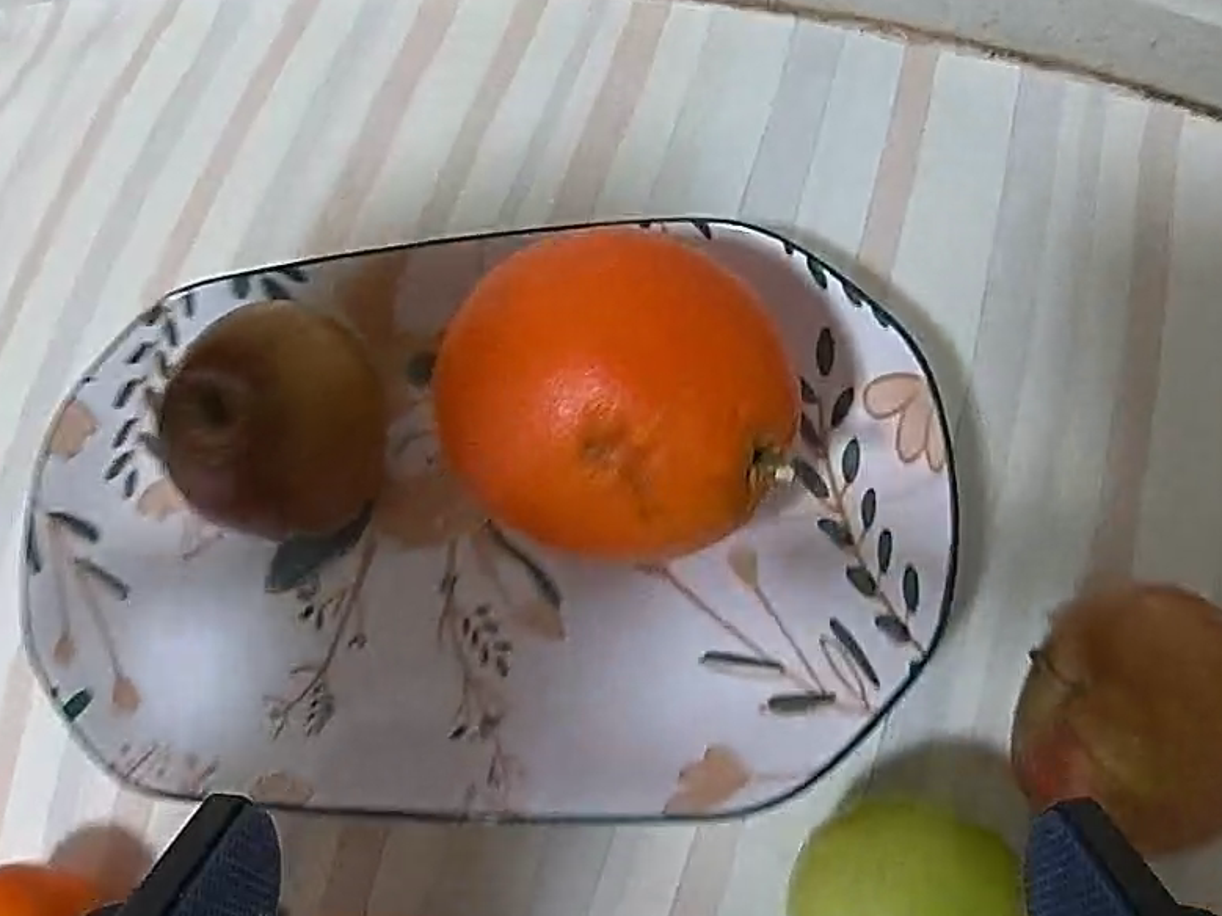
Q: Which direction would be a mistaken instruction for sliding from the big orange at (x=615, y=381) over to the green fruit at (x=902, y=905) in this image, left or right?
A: left
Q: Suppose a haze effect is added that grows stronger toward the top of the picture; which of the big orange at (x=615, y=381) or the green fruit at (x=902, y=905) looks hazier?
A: the big orange
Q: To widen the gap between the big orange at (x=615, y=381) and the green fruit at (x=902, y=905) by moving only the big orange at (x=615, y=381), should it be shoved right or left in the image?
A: left
